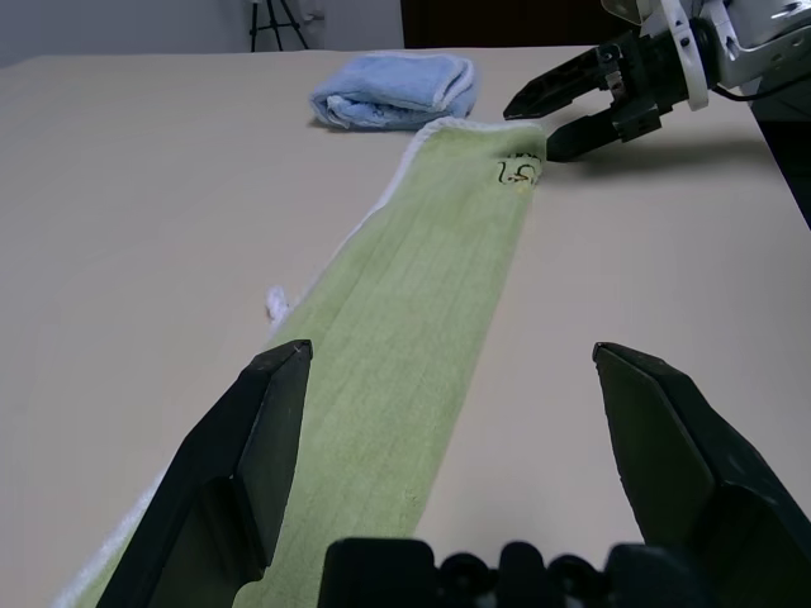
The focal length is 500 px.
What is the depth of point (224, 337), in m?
0.302
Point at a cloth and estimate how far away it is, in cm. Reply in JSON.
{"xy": [395, 316], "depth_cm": 30.0}
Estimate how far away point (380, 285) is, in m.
0.325
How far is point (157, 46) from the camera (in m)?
1.628
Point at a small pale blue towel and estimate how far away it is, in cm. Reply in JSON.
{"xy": [393, 91], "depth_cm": 48.9}
